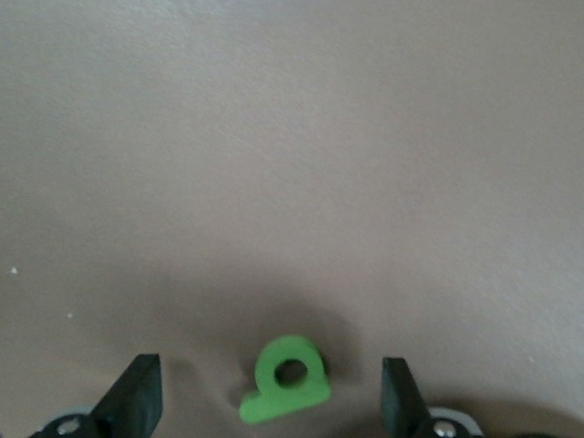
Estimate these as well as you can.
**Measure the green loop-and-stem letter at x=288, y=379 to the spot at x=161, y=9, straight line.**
The green loop-and-stem letter at x=288, y=379 and the spot at x=161, y=9 sit about 13.9 cm from each other.

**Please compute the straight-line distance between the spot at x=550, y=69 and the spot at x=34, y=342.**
The actual distance between the spot at x=550, y=69 and the spot at x=34, y=342 is close to 21.0 cm.

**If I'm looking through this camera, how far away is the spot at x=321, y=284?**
The depth of the spot at x=321, y=284 is 16.7 cm.

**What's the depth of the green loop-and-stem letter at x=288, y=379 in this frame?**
The distance from the camera to the green loop-and-stem letter at x=288, y=379 is 16.8 cm.

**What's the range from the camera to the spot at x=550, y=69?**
From the lens, the spot at x=550, y=69 is about 16.4 cm away.

